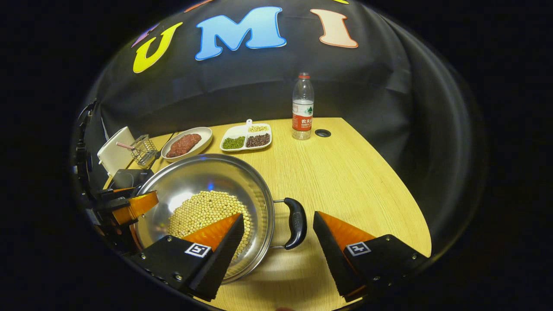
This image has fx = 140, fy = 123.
Question: Which has more distance from the camera: point [189, 177] or point [392, 115]?
Answer: Point [392, 115]

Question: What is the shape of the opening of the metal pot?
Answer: The opening of the metal pot is round.

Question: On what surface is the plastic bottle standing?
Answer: A light wooden table.

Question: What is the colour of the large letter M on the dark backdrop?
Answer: The letter M is blue.

